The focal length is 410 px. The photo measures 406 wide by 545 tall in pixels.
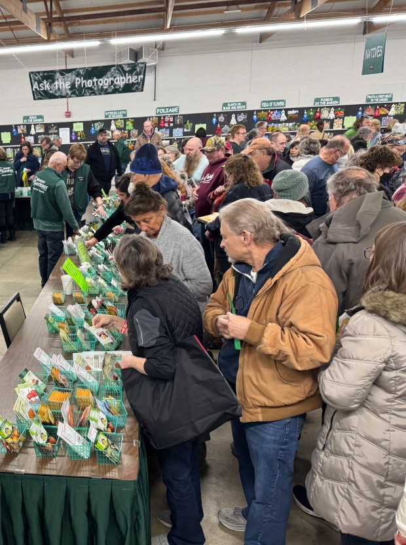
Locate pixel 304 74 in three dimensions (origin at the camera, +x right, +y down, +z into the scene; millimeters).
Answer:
(2800, -5447, 11266)

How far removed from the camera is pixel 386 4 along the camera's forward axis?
9.29 meters

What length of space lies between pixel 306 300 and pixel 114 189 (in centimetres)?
1192

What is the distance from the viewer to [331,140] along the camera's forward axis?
4184 millimetres

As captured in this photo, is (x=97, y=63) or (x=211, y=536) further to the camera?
(x=97, y=63)

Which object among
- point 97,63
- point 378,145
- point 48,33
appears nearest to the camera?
point 378,145

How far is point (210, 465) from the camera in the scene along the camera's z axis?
2.79 meters

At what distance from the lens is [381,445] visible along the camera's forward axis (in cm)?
151

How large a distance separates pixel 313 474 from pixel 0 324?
202cm

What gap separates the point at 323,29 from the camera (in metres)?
10.9

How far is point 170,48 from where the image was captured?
1155 centimetres

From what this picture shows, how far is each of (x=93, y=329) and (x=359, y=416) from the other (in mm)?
1479

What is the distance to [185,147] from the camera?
5.73 metres

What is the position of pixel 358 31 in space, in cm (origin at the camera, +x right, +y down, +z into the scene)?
(406, -629, 1070)

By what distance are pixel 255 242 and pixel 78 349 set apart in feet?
4.19

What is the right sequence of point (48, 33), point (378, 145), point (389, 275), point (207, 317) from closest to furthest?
point (389, 275) < point (207, 317) < point (378, 145) < point (48, 33)

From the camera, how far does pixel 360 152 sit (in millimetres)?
3555

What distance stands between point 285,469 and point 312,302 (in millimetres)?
766

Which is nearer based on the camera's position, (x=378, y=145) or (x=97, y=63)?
(x=378, y=145)

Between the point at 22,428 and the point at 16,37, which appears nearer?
the point at 22,428

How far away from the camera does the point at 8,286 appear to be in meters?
6.00

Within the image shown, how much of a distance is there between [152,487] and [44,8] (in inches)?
439

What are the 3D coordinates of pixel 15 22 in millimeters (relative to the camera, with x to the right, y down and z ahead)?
(-4676, -6226, 10211)
